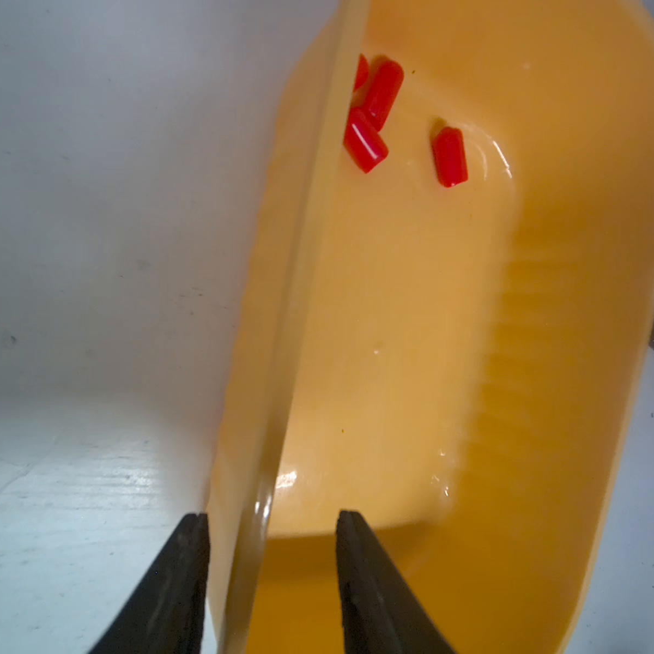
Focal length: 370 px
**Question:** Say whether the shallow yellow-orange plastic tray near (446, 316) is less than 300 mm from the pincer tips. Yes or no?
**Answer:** Yes.

